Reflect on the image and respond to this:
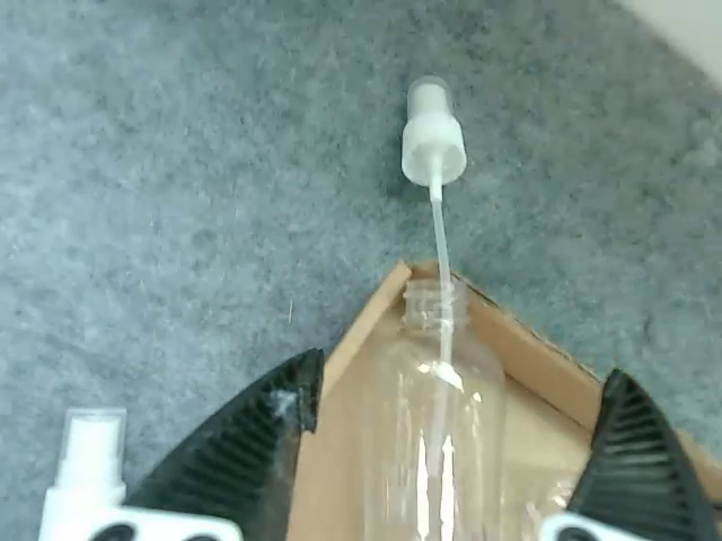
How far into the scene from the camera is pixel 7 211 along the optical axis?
7.11 inches

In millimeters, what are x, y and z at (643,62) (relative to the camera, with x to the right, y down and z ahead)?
(122, -95, 231)

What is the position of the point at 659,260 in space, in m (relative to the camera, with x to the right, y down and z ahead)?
(0.119, -0.004, 0.212)

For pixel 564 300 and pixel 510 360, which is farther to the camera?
pixel 564 300

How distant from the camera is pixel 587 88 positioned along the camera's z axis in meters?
0.224

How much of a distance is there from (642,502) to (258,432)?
0.221ft

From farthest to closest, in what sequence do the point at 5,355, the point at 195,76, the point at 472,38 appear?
the point at 472,38 > the point at 195,76 > the point at 5,355

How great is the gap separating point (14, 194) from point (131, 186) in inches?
1.57

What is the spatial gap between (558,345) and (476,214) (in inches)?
2.39

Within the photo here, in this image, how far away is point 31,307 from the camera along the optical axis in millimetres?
176

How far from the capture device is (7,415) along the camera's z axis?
0.552 ft

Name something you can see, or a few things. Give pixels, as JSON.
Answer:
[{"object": "open bottle", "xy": [436, 451]}]

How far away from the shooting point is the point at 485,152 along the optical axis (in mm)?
211

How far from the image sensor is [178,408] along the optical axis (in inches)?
6.93

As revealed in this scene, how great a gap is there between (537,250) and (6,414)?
200 mm

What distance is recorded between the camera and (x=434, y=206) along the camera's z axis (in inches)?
7.22

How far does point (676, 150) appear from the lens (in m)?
0.224
